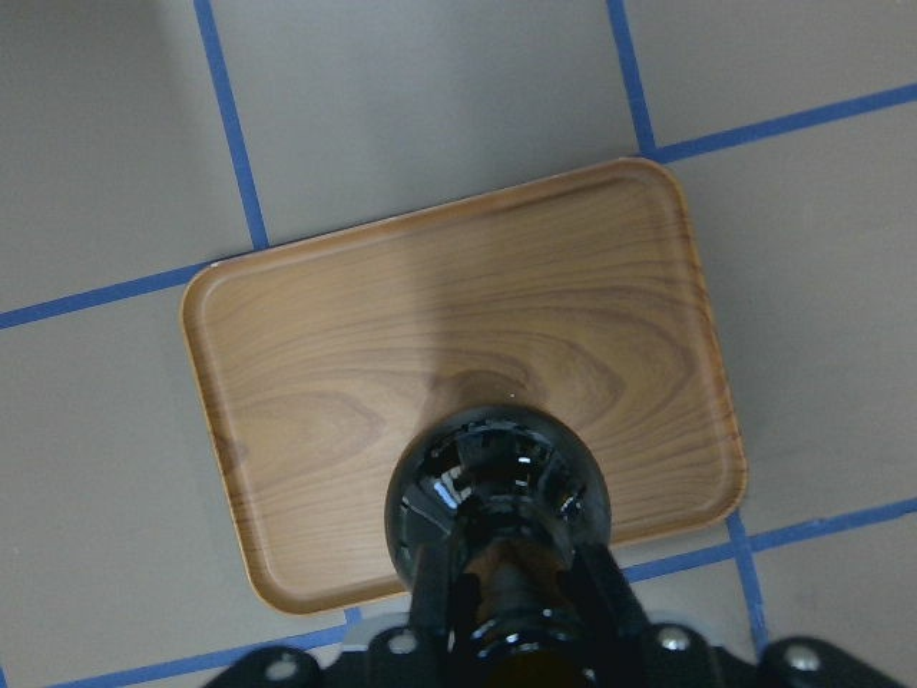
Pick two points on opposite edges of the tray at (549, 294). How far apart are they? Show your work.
Actual size ≈ 31.5 cm
Edges: (216, 454), (714, 330)
Size in the image = √((714 - 216)² + (454 - 330)²) = 513 px
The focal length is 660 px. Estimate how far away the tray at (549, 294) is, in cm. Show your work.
Distance from the camera = focal length · actual size / size in the image = 660 · 31.5 / 513 = 40.5 cm
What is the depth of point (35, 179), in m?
0.415
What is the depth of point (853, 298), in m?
0.398
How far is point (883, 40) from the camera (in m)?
0.391
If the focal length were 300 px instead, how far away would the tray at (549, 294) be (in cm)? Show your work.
Distance from the camera = focal length · actual size / size in the image = 300 · 31.5 / 513 = 18.4 cm
